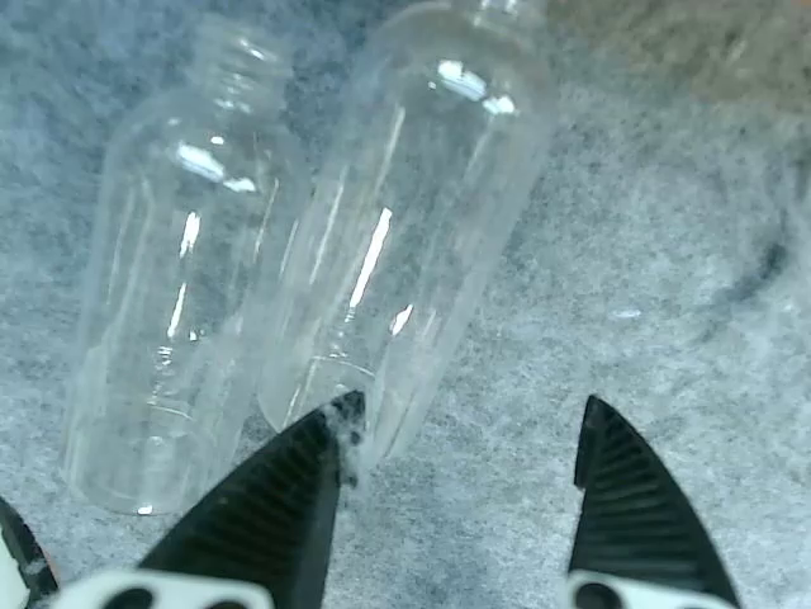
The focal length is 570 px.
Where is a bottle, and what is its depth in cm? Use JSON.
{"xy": [207, 187], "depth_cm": 14.3}
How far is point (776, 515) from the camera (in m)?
0.178
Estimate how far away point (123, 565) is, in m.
0.195
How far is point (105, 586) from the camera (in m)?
0.072
